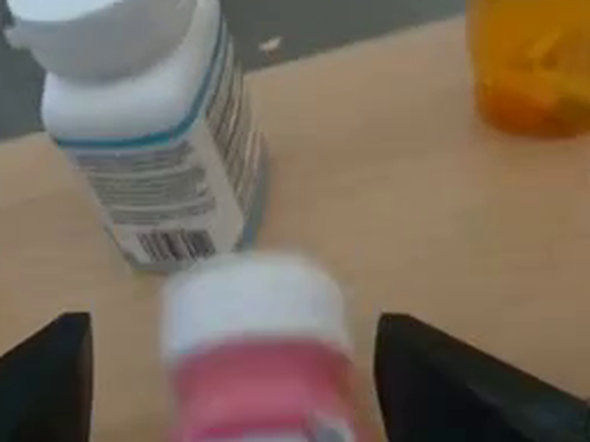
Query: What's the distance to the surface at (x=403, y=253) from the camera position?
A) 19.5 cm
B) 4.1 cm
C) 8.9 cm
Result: A
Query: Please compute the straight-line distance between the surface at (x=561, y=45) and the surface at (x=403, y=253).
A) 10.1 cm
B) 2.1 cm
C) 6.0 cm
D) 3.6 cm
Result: C
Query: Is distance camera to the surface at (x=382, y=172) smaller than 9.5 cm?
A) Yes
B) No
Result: B
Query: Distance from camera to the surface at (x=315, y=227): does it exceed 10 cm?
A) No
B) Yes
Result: B
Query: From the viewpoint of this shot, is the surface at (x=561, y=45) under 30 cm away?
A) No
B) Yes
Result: B
